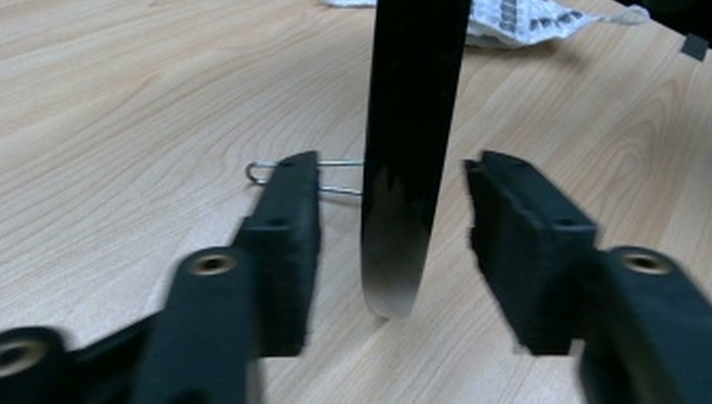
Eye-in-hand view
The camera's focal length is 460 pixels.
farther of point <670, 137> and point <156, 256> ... point <670, 137>
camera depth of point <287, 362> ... 18 cm
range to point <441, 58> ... 9 cm
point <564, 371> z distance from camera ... 19 cm
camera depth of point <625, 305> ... 6 cm
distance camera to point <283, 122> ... 26 cm
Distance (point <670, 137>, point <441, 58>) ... 31 cm
